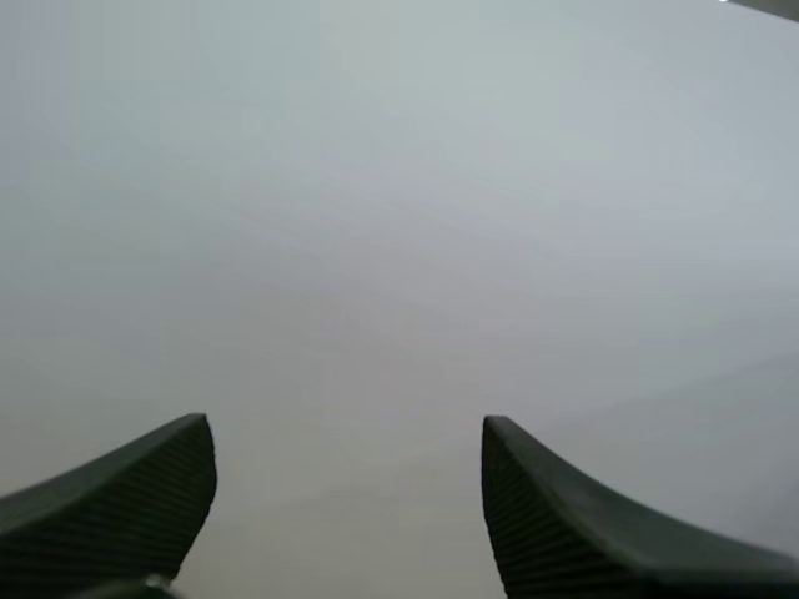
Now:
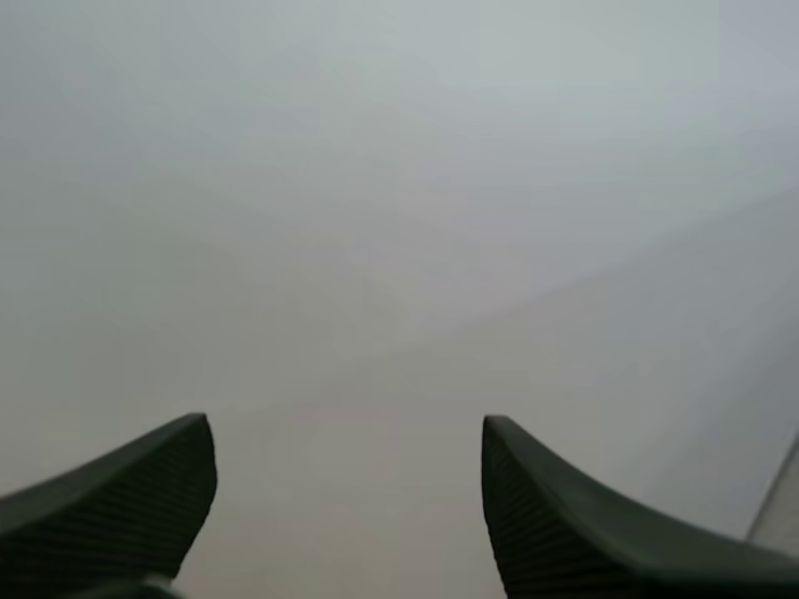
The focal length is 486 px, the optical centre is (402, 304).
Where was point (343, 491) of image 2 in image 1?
[382, 562]
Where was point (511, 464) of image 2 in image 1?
on the gripper
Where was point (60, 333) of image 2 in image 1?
[164, 403]
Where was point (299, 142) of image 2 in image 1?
[374, 272]
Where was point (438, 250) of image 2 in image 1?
[486, 370]
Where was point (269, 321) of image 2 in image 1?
[334, 413]
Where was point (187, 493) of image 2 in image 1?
on the gripper
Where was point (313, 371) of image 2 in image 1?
[367, 458]
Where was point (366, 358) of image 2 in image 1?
[414, 453]
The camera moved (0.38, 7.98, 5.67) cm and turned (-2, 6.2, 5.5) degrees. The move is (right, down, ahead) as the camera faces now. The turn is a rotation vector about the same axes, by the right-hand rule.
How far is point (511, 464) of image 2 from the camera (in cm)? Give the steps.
In image 1: it moves with the camera, so can't triangulate
Depth by eye ≈ 9.2 cm
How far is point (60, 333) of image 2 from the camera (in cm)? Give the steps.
In image 1: (164, 403)
Lens distortion: small
Corrected for the turn = (164, 403) rotated by (2, -6.2, -5.5) degrees = (108, 417)
Disparity in y = 417 − 333 = 84 px
Pixels from centre = 417 − 304 = 113 px
Depth = (focal length × move down − pixels from centre × move ahead) / disparity = (486 × 7.98 − 113 × 5.67) / 84 = (3878.28 − 640.71) / 84 = 3237.57 / 84 = 38.5 cm
